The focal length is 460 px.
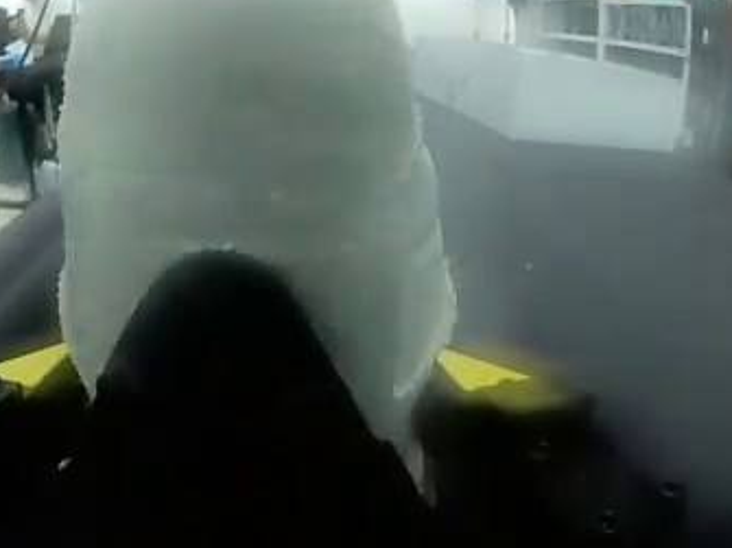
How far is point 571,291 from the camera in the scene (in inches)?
8.04

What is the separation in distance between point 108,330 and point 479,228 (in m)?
0.220

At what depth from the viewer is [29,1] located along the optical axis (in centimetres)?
192.2

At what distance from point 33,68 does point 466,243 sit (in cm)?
223.2

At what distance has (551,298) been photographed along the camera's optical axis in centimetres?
19.8

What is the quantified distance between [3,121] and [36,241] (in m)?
2.332

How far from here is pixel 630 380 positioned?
0.149m

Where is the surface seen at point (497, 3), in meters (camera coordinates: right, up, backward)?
(1.549, 2.732, -4.171)

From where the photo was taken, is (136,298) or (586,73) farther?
(586,73)

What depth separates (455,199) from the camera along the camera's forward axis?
30.0cm

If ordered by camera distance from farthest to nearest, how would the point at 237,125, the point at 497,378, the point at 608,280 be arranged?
the point at 608,280, the point at 497,378, the point at 237,125

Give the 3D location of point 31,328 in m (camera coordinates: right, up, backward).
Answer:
(-0.118, -0.025, -0.136)

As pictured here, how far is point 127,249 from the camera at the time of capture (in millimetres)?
69

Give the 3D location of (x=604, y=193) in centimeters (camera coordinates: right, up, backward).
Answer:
(19.7, 5.5, -33.7)

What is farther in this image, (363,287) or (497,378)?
(497,378)

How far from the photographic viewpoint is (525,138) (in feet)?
1.559

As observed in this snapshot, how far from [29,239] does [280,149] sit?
0.205m

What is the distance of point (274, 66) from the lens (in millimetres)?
60

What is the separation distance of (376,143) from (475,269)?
0.508 feet

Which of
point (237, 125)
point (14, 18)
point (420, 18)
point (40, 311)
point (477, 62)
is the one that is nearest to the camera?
point (237, 125)

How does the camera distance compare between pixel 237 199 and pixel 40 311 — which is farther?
pixel 40 311

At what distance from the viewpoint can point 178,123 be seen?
2.41 inches

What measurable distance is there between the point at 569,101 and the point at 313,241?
0.492 m
